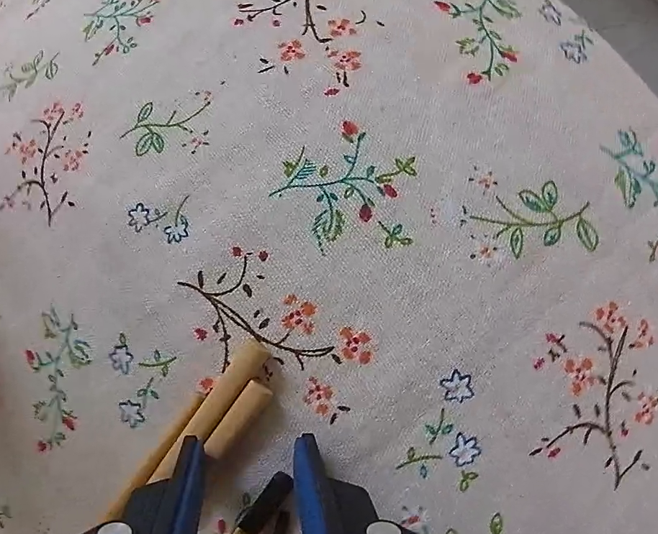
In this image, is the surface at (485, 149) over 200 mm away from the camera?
no
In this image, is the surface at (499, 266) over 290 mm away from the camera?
no
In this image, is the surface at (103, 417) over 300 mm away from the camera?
no
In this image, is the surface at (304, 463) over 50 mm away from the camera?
yes
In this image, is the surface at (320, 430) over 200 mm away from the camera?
no
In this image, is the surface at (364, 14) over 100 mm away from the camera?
yes
